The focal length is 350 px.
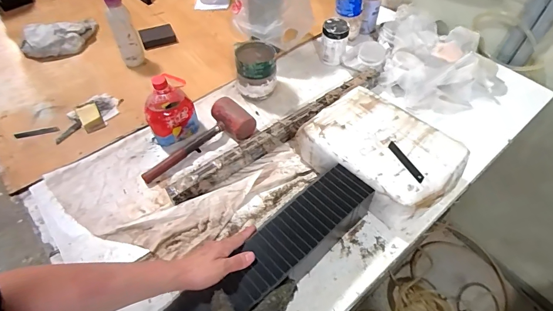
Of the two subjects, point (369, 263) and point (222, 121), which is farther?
point (222, 121)

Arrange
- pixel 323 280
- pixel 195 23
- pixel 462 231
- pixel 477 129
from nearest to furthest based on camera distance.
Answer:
pixel 323 280, pixel 477 129, pixel 195 23, pixel 462 231

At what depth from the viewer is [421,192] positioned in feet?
2.01

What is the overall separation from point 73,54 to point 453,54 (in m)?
1.05

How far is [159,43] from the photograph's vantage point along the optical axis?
103.1cm

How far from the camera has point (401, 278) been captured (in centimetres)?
137.4

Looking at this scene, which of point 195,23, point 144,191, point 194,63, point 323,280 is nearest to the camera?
point 323,280

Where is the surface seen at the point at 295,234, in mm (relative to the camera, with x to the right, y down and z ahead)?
(32, 132, 581)

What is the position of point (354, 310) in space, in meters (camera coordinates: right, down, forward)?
(0.297, 0.589, 1.323)

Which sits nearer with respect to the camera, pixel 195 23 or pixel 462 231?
pixel 195 23

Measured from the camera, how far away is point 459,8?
3.435 ft

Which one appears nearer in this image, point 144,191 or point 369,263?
point 369,263

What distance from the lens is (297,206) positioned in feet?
2.04

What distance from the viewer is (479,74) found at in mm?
870

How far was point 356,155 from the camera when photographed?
0.67 m

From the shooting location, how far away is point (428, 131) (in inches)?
27.19

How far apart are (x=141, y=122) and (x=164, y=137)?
0.11m

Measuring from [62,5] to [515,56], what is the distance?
1400mm

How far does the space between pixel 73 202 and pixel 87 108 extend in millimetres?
247

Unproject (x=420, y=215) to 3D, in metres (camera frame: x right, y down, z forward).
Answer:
(0.279, 0.117, 0.678)

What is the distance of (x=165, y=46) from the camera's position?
1.02 metres

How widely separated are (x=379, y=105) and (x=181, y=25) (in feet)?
2.34

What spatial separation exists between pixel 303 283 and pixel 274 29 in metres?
0.61
